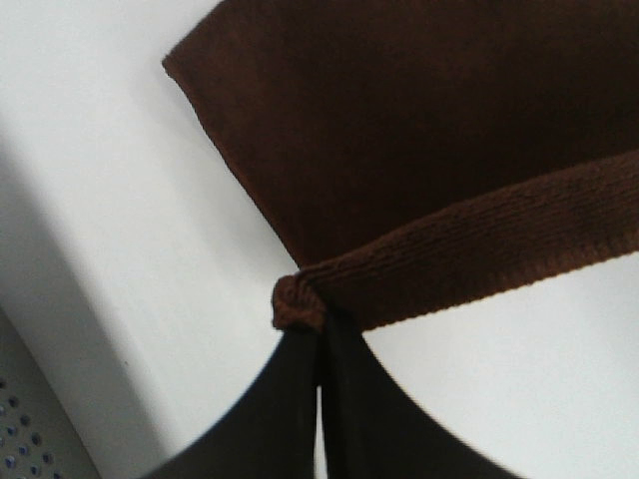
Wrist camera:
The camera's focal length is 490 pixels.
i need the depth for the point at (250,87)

Close to 253 mm.

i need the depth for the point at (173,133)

Close to 267 mm.

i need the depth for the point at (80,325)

Close to 269 mm.

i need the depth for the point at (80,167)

Close to 267 mm.

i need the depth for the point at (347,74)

Close to 245 mm.

